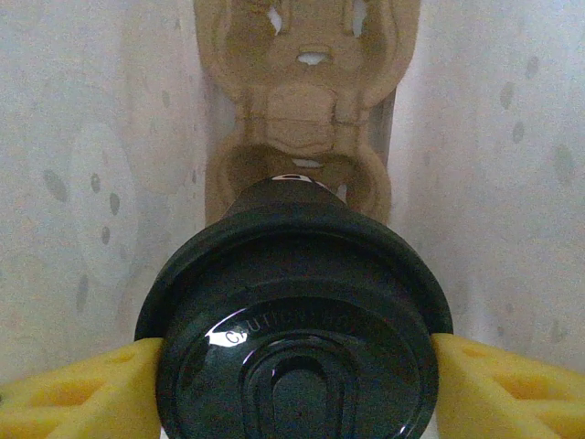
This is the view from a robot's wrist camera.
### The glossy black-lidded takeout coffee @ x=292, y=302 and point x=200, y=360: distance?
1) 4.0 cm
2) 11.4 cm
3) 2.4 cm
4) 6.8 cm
3) 2.4 cm

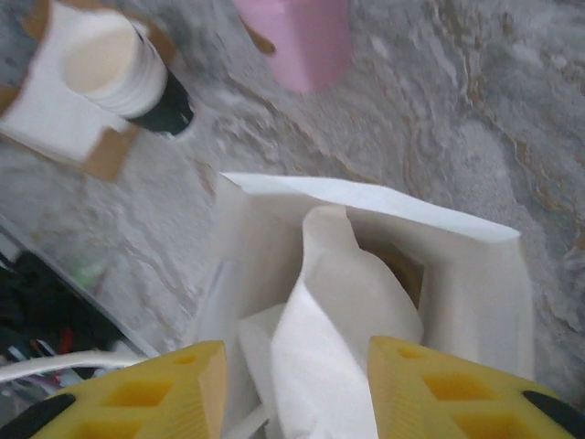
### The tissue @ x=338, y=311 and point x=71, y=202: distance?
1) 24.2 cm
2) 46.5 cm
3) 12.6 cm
2) 46.5 cm

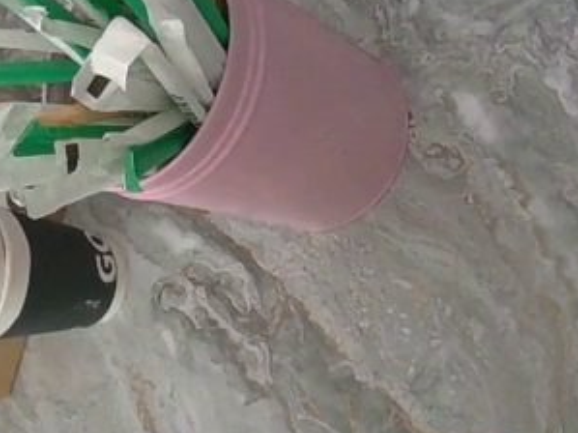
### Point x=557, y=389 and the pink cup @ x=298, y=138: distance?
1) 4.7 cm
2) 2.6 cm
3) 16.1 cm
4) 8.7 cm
3) 16.1 cm

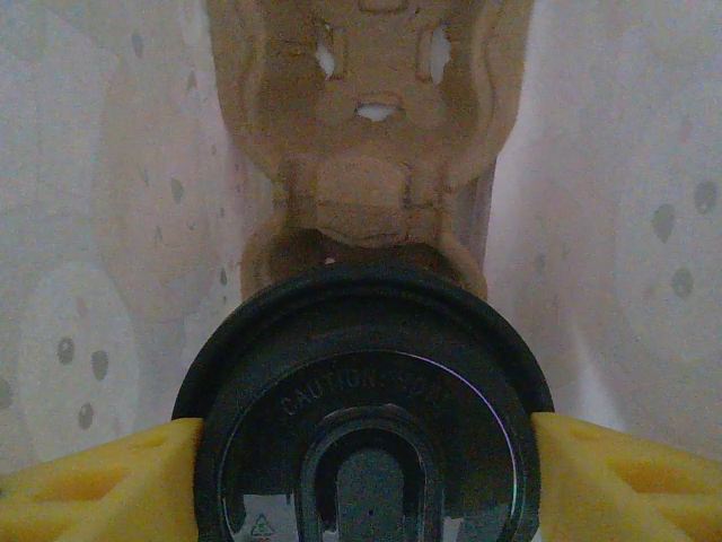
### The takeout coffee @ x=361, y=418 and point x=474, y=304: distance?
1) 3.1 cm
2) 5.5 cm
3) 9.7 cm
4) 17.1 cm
1) 3.1 cm

